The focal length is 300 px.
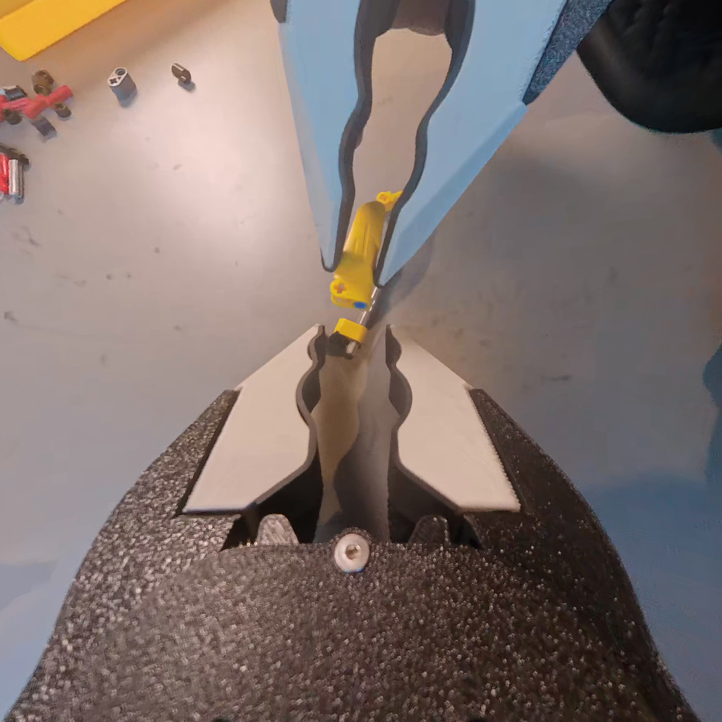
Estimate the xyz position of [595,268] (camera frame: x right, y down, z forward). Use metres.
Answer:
(0.131, -0.052, 0.169)

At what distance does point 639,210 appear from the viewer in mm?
179

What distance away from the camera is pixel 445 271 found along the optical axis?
0.166 meters

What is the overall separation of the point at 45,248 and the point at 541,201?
10.88 inches

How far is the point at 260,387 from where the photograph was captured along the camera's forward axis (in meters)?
0.096

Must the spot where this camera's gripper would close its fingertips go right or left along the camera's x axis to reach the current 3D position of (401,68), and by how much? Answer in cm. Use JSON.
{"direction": "right", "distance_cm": 2.7}

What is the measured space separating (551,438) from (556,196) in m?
0.141

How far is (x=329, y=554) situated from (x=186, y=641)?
22 mm

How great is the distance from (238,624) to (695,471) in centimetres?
20.3

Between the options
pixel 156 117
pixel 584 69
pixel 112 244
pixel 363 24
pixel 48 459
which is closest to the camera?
pixel 363 24

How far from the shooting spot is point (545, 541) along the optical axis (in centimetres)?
5.8

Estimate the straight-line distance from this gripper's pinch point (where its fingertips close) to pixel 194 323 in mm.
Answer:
85

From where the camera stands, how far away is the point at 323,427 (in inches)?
5.67

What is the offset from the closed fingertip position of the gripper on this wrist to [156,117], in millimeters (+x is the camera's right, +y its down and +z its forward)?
(-124, -133, 31)

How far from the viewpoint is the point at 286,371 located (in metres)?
0.103

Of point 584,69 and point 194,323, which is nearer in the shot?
point 194,323

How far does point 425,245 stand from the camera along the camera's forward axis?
0.556ft

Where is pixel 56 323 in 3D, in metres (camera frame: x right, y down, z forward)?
(-0.152, -0.019, 0.151)

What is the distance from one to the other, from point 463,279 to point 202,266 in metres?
0.141

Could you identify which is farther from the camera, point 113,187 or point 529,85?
point 113,187

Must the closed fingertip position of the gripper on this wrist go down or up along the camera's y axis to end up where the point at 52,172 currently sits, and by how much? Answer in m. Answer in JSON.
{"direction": "up", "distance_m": 0.093}

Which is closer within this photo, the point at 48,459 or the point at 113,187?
the point at 48,459

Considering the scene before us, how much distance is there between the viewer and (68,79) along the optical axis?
0.187m

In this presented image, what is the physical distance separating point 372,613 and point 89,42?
33.6 centimetres

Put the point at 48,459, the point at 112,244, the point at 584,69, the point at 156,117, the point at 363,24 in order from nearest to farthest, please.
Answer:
the point at 363,24 → the point at 48,459 → the point at 112,244 → the point at 156,117 → the point at 584,69

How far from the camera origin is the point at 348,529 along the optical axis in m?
0.133

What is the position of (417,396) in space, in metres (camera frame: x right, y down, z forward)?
(0.017, 0.011, 0.094)
